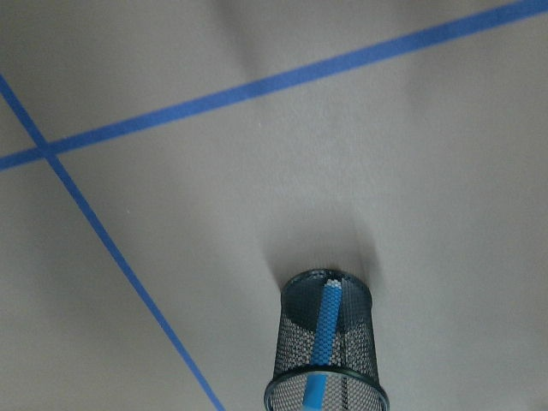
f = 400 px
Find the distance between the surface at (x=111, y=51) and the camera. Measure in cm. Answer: around 26 centimetres
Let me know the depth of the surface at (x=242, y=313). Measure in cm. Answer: around 36 centimetres
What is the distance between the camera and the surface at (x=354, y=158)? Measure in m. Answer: around 0.28 metres
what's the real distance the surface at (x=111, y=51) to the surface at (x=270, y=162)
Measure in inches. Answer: around 5 inches
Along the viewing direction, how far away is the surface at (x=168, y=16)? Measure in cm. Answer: around 25 centimetres
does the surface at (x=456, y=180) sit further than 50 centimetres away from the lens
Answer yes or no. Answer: no
